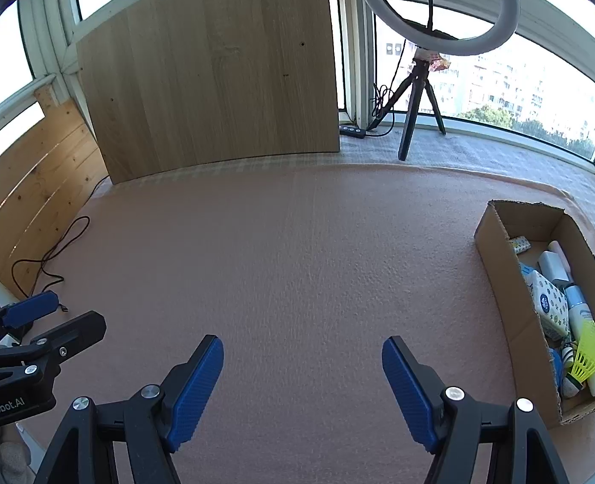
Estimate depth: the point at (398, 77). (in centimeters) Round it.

44 cm.

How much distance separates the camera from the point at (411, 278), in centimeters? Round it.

27 cm.

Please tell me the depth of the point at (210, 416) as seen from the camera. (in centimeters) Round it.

19 cm.

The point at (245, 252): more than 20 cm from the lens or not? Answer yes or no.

Yes.

